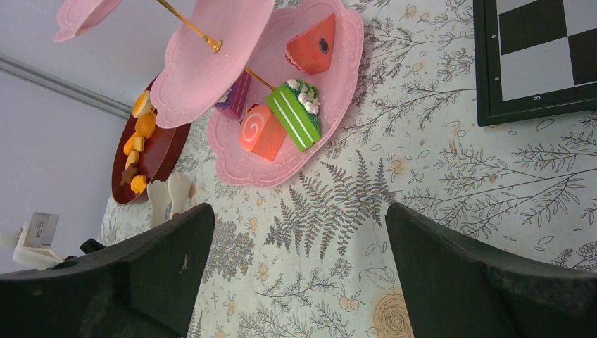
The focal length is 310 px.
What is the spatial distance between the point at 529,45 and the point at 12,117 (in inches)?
36.36

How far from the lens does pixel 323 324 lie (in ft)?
0.860

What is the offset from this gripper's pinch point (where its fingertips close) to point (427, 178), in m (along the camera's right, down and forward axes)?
(0.101, -0.014, 0.091)

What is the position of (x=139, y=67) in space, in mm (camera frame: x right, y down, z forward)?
(-374, -244, 699)

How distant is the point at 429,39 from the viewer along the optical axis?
10.92 inches

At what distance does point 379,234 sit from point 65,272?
22.3 cm

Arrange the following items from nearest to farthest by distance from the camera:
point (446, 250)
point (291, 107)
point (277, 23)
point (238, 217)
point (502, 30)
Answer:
1. point (446, 250)
2. point (502, 30)
3. point (291, 107)
4. point (238, 217)
5. point (277, 23)

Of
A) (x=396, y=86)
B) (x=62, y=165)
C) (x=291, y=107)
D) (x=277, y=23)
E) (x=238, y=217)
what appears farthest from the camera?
(x=62, y=165)

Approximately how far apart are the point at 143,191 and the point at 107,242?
20.4 centimetres

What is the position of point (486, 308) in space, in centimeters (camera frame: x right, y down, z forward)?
(4.3, 3.1, 7.0)

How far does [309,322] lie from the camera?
0.271m

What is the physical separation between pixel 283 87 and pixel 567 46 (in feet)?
0.744

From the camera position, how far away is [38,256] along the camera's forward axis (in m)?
0.329

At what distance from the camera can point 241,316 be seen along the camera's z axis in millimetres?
329

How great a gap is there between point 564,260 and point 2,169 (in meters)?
0.918

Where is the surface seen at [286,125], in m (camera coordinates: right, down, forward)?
(-0.015, -0.050, 0.324)

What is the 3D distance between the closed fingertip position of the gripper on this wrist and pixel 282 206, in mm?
190

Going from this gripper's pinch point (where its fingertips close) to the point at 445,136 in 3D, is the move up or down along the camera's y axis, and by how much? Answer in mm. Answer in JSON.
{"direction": "up", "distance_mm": 47}

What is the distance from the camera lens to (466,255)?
0.081m

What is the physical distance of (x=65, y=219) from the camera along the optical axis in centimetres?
70.5

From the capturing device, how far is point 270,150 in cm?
35.7

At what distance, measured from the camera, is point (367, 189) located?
10.77 inches

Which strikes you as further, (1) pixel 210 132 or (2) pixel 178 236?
(1) pixel 210 132

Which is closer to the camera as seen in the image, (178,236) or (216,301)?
(178,236)

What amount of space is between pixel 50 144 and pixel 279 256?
711 millimetres

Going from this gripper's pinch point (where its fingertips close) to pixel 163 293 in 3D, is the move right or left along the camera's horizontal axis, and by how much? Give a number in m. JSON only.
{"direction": "left", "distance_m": 0.043}

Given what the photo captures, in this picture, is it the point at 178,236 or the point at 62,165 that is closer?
the point at 178,236
